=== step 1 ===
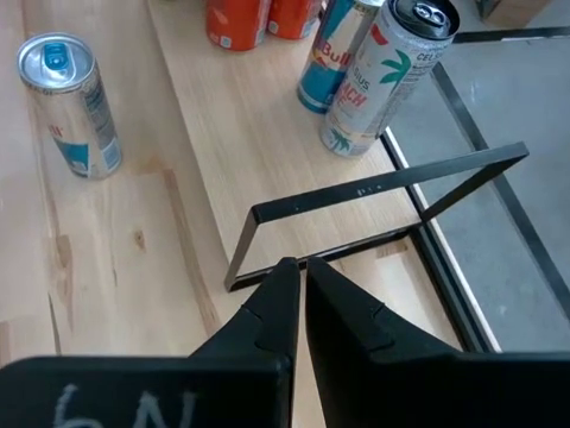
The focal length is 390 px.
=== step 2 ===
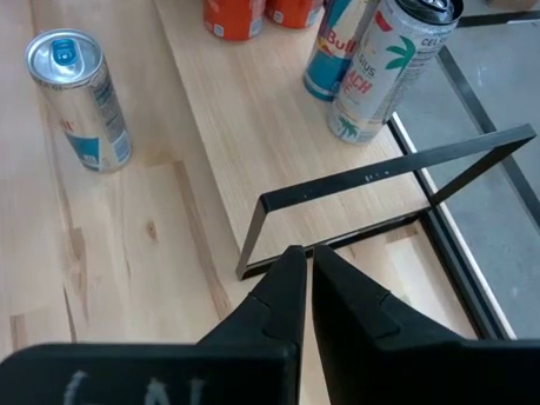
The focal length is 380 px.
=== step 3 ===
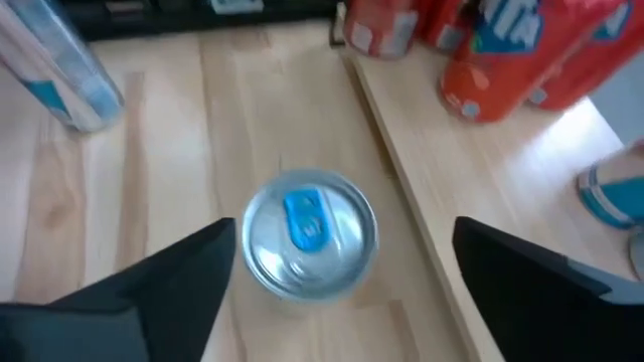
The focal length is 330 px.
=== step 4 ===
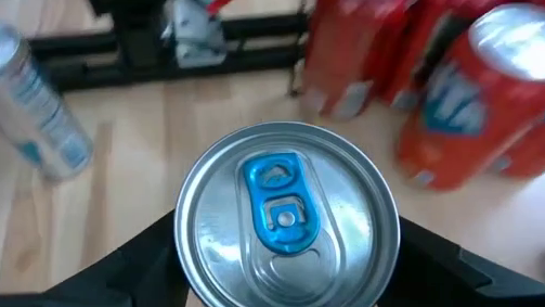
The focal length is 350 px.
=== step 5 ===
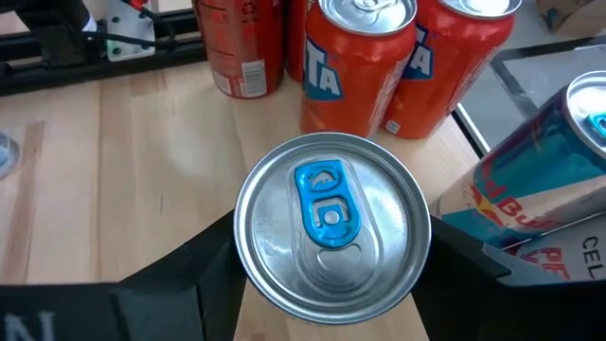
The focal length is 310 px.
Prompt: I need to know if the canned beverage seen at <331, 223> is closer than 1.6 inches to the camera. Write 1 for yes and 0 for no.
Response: 0

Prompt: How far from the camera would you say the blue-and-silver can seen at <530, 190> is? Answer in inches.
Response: 5.7 inches.

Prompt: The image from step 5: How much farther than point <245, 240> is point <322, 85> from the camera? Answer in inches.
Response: Around 4.3 inches, I think.

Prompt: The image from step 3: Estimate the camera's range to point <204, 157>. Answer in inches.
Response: It's 11.0 inches away.

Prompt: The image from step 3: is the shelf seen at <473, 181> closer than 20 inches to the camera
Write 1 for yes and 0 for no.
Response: 1

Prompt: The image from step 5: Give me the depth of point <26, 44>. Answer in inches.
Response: I'd estimate 13.3 inches.

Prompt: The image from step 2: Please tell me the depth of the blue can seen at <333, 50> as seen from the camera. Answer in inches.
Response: Around 13.5 inches.

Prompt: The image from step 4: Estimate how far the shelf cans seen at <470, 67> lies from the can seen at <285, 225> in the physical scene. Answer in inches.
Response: My estimate is 6.6 inches.

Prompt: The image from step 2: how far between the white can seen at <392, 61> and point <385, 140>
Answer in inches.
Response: Somewhere around 5.0 inches.

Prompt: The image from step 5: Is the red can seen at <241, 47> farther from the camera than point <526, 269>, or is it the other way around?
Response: I'd go with the red can seen at <241, 47>.

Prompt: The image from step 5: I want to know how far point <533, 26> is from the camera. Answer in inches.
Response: I'd estimate 65.3 inches.

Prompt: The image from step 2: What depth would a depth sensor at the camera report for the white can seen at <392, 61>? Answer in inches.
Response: Somewhere near 11.2 inches.

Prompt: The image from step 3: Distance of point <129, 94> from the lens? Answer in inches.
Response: I'd estimate 11.8 inches.

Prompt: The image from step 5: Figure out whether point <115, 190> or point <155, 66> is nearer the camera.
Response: Point <115, 190> is closer to the camera.

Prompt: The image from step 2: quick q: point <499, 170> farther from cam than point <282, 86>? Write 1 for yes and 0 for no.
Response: 1

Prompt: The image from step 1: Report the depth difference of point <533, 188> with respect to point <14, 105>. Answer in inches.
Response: Around 49.0 inches, I think.

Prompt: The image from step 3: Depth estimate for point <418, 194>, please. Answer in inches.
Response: Point <418, 194> sits about 9.2 inches away.

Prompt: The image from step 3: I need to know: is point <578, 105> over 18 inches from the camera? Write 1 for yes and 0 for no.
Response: 0

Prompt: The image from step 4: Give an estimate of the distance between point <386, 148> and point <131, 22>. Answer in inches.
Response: That's roughly 10.1 inches.

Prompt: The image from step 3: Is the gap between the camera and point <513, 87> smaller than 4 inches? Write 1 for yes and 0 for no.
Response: 0

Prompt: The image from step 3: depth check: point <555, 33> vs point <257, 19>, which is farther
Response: Point <257, 19> is deeper.

